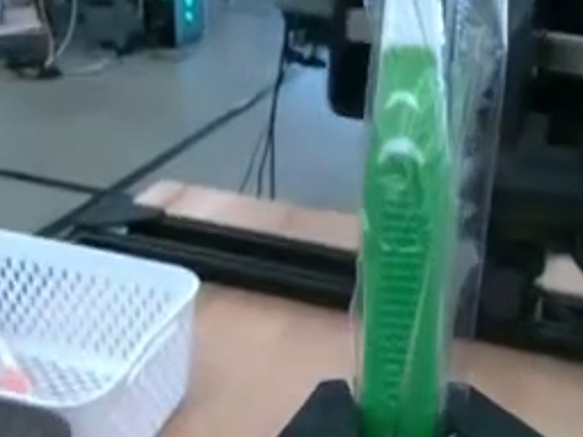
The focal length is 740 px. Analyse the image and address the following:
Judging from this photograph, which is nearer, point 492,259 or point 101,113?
point 492,259

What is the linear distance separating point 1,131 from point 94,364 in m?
3.174

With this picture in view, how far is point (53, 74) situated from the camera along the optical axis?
14.159 feet

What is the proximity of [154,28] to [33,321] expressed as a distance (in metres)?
4.519

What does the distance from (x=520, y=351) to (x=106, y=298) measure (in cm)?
31.0

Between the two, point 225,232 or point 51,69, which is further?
point 51,69

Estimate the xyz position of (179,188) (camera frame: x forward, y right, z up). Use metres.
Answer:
(0.804, -0.118, 0.030)

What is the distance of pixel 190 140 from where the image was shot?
3.455 m

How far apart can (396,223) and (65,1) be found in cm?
488.2

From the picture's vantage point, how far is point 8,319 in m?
0.534

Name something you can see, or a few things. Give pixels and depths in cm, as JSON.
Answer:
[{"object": "wrapped green toothbrush", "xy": [401, 296], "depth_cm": 9.0}]

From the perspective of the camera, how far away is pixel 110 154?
3.256 meters

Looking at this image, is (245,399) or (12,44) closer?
(245,399)

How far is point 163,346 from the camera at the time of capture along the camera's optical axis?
0.433m

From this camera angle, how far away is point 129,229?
680mm

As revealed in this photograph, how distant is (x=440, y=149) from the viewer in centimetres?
9.0

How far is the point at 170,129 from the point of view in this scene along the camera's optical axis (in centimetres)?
357.1

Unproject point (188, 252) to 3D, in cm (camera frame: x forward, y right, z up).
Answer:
(65.2, -8.9, -3.1)
